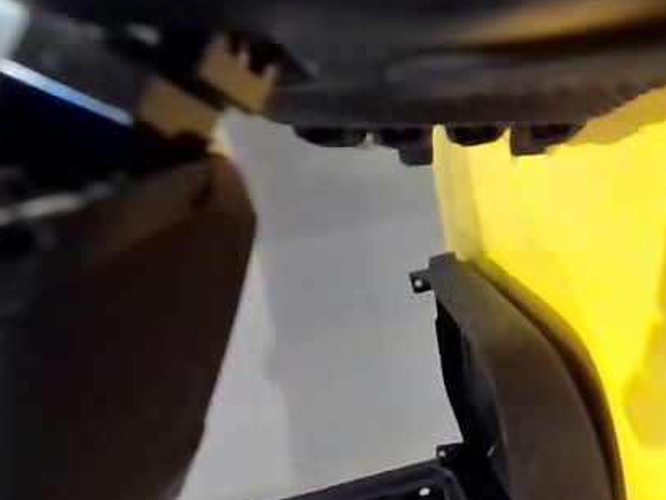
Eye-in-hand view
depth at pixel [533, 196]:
25cm
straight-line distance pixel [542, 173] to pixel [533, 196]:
2cm
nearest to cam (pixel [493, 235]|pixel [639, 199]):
pixel [639, 199]
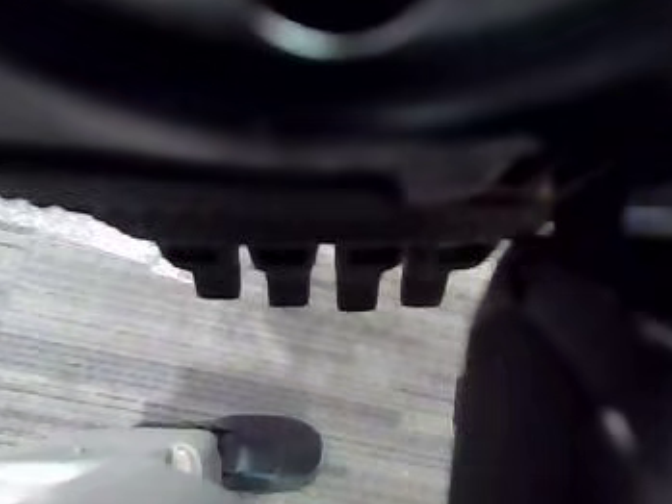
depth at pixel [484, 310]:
6cm
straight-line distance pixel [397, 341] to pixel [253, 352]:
16cm
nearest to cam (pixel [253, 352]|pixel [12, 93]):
pixel [12, 93]
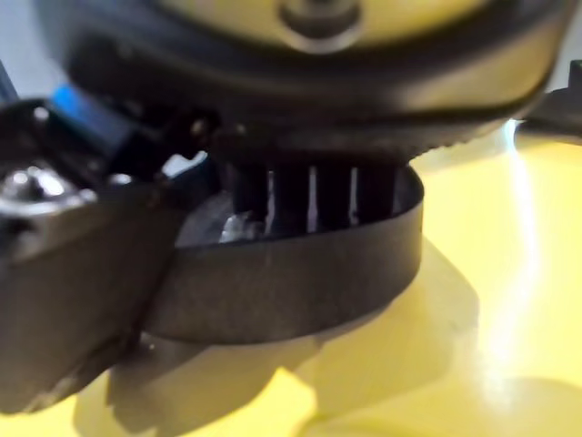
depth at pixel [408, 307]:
11cm
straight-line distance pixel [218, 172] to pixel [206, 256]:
7cm
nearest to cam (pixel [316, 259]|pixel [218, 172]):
pixel [316, 259]
